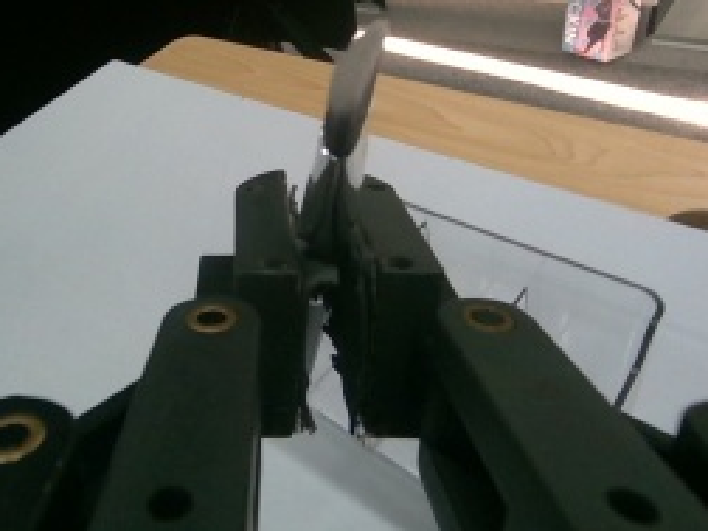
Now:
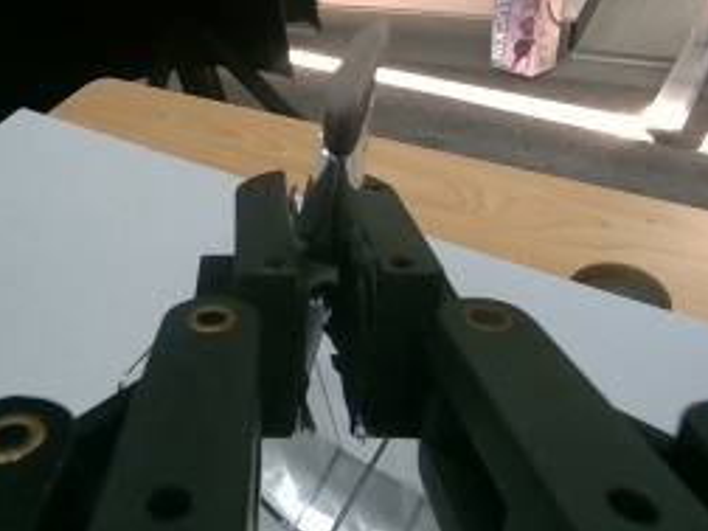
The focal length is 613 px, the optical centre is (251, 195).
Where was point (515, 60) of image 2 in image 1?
[589, 44]
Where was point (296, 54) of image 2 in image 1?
[361, 33]
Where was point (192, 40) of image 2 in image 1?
[259, 15]
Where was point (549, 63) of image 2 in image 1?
[625, 48]
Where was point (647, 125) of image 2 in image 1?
out of view
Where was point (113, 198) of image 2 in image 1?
[208, 139]
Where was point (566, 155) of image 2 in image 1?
hidden
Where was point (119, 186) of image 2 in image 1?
[213, 130]
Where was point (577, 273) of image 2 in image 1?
[673, 216]
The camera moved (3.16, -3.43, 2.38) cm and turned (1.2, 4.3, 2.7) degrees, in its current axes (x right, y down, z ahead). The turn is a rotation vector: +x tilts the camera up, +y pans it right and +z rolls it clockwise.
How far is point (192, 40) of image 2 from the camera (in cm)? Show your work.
Match in image 1: (259, 15)
Lens distortion: small
With the camera's turn undone = (259, 15) rotated by (-1.2, -4.3, -2.7) degrees = (205, 29)
Parallax in x = 205 - 192 = 13 px
Pixels from centre = 205 - 251 = -46 px
Depth = (focal length × move right - pixels from centre × move ahead) / parallax = (613 × 3.16 - (-46) × 2.38) / 13 = (1937.08 - (-109.48)) / 13 = 2046.56 / 13 = 157.4 cm
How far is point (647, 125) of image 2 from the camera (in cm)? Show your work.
Match in image 1: out of view, so can't triangulate
Depth by eye ≈ 130.6 cm
